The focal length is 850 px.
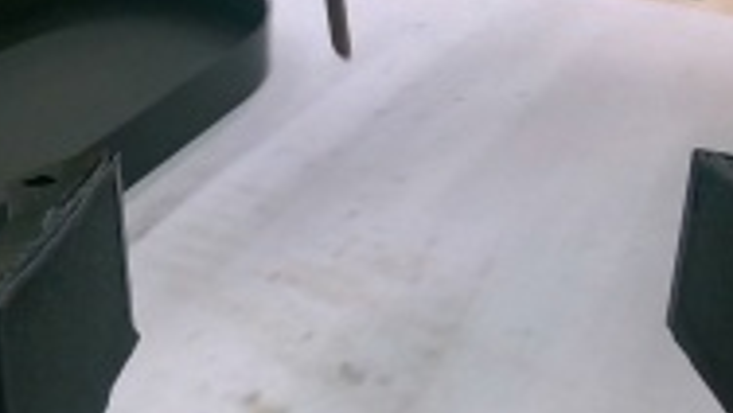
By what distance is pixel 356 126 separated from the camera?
15.18 inches

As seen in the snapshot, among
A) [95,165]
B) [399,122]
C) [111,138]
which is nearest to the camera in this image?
[95,165]

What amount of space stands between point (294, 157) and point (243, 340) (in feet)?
0.363

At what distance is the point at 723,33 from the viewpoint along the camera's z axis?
503 millimetres

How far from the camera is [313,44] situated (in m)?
0.454

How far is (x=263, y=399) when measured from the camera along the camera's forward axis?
0.820ft

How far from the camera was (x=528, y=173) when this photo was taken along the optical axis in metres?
0.362

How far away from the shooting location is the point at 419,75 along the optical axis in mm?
432

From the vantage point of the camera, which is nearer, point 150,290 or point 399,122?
point 150,290

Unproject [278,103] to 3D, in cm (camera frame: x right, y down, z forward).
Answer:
(-4.2, -4.9, 40.0)

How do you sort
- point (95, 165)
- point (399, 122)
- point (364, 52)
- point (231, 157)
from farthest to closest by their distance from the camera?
point (364, 52) > point (399, 122) > point (231, 157) > point (95, 165)

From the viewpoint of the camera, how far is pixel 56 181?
3.75 inches

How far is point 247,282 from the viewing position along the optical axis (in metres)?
0.292

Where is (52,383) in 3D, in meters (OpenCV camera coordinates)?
(-0.030, 0.017, 0.081)

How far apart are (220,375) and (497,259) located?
0.369 feet

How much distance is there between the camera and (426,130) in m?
0.385

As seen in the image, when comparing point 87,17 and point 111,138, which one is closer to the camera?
point 111,138

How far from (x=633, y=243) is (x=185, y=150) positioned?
186 millimetres

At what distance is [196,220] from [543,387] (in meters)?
0.141

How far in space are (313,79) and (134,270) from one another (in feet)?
0.532

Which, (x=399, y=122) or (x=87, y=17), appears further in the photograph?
(x=87, y=17)

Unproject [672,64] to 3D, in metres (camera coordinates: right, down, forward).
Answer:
(0.164, -0.077, 0.462)

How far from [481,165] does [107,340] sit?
282 millimetres
